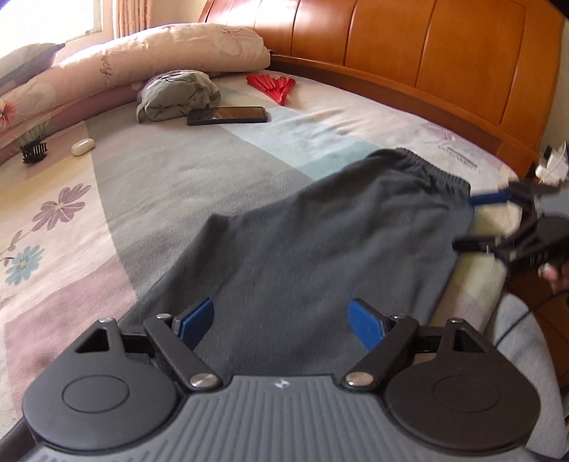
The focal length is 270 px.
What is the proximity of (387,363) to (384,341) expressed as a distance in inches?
0.50

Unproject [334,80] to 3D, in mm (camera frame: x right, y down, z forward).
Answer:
(174, -526, 747)

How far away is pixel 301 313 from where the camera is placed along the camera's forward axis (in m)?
0.19

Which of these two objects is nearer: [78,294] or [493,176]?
[78,294]

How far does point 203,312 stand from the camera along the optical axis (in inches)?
4.94

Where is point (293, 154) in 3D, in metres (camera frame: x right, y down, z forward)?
(0.017, -0.127, 0.379)

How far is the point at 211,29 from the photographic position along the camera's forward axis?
2.236 ft

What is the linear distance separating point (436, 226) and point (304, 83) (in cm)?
67.9

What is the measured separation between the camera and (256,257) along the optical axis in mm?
228

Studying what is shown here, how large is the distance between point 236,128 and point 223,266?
1.064 ft

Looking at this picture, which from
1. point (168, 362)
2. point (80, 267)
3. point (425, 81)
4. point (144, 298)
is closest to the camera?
point (168, 362)

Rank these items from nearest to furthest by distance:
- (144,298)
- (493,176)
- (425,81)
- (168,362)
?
(168,362), (144,298), (493,176), (425,81)

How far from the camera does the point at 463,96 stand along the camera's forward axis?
482 millimetres

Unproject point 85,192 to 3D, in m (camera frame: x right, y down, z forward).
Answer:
(-0.287, -0.070, 0.307)

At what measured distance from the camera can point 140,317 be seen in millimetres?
169

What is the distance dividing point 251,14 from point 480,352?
4.485ft

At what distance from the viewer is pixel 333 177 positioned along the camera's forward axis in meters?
0.30

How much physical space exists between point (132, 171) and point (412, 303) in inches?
15.31

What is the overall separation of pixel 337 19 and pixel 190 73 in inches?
21.61

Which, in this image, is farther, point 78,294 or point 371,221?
point 371,221

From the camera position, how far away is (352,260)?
232mm

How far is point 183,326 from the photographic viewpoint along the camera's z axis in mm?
104

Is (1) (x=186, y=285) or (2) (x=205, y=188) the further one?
(2) (x=205, y=188)
